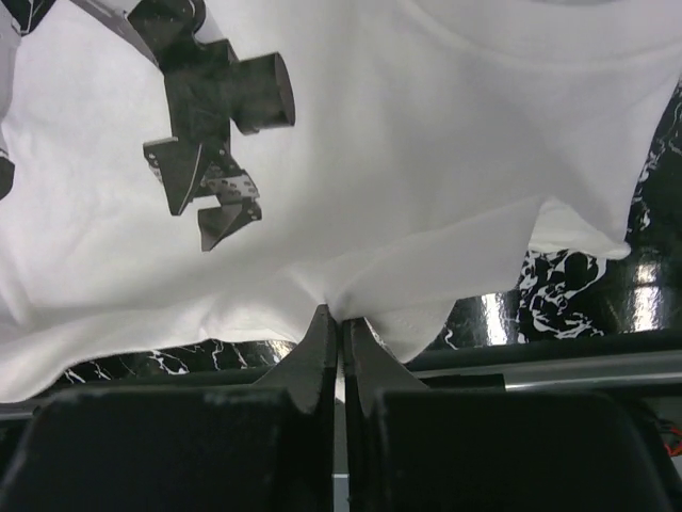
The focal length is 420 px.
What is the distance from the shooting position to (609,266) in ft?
0.811

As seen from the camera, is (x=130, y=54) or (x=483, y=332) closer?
(x=130, y=54)

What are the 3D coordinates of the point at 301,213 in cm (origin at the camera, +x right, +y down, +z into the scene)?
(-2.8, -2.9, 26.2)

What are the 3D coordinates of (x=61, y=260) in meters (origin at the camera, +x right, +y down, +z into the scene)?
(-0.209, 0.000, 0.304)

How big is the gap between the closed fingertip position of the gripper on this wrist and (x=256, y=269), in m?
0.155

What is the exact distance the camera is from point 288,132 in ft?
0.762

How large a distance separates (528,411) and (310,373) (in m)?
0.058

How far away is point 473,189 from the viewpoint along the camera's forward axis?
233mm

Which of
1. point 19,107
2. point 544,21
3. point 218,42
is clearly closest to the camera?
point 544,21

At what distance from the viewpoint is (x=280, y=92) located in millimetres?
219

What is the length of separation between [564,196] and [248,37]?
0.182 metres

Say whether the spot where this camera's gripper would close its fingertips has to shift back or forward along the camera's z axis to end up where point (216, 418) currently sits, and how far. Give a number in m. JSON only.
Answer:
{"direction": "back", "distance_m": 0.117}

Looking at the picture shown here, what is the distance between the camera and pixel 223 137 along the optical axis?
0.240 meters

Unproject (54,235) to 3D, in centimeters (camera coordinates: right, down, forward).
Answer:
(-20.6, -1.8, 29.3)

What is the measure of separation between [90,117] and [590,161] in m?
0.280

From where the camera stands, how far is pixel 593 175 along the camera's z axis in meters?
0.214

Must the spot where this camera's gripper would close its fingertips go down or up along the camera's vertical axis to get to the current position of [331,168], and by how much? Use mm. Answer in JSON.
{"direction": "up", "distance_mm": 73}

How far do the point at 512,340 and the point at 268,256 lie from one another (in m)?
0.180

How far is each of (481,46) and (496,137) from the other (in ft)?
0.147

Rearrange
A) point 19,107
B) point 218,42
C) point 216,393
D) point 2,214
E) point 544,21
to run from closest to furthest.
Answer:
point 216,393 → point 544,21 → point 218,42 → point 19,107 → point 2,214

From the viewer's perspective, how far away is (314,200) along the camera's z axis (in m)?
0.255

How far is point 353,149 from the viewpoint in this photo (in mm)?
232

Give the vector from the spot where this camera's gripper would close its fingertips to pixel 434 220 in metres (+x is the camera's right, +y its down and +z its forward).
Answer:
(0.055, -0.043, 0.099)

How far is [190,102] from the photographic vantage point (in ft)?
0.757

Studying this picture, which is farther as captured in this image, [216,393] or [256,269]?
[256,269]

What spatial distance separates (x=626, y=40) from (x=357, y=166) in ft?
0.449
